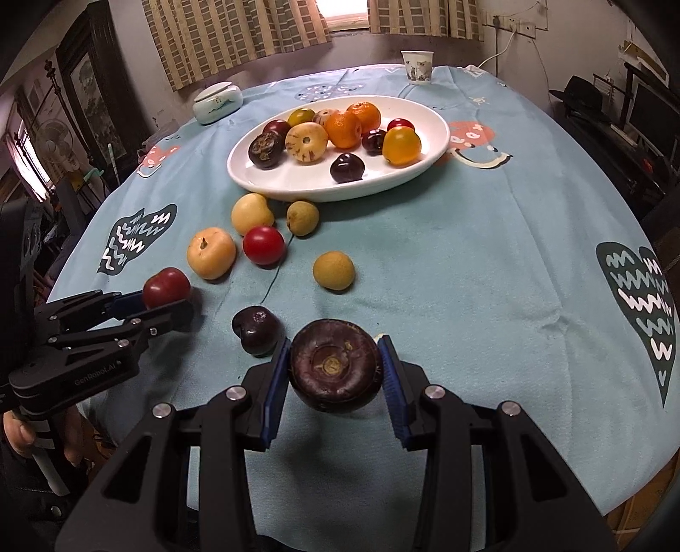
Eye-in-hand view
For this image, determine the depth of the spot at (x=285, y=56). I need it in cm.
Depth: 89 centimeters.

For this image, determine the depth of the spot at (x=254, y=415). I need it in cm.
Depth: 7 centimeters.

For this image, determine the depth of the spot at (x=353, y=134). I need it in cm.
Depth: 26 centimeters.

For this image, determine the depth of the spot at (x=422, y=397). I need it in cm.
Depth: 7 centimeters.

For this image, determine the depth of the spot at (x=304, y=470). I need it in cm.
Depth: 11 centimeters.

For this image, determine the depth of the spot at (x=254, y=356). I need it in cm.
Depth: 16 centimeters.

